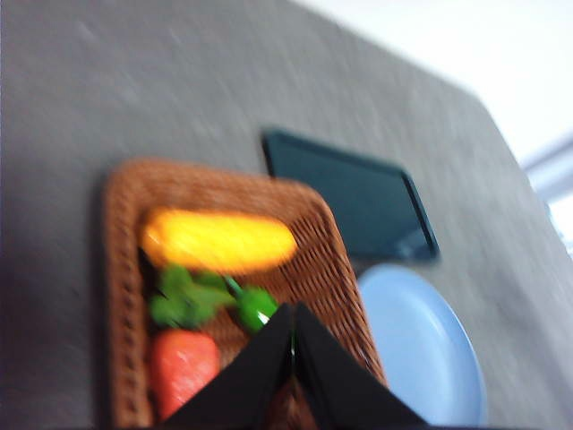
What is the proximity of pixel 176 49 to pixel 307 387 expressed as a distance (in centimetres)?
45.3

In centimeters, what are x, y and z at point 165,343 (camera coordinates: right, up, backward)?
(-8.0, -7.8, -24.7)

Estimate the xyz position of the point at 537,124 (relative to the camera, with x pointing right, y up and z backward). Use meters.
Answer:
(0.670, 0.253, -1.145)

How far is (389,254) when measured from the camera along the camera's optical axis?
50.7 cm

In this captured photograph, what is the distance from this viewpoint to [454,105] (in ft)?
3.184

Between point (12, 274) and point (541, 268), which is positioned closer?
point (12, 274)

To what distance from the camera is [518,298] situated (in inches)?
26.39

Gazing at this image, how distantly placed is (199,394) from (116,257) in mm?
182

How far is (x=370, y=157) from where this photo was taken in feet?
1.974

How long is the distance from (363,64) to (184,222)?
23.44 inches

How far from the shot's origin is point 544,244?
874 millimetres

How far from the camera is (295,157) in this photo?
0.488 meters

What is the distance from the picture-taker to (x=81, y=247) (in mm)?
290

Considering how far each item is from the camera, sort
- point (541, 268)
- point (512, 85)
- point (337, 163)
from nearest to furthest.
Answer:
point (337, 163) → point (541, 268) → point (512, 85)

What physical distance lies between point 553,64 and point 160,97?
1008mm

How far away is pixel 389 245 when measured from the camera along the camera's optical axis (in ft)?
1.694

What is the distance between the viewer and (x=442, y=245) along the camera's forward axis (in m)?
0.606

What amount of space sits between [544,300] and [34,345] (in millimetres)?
773

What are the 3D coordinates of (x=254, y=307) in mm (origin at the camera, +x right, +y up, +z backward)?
(-32, -70, -304)

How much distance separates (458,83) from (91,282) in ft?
3.299

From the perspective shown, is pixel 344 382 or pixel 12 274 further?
pixel 12 274

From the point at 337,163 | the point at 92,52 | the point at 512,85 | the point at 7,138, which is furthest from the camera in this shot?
the point at 512,85
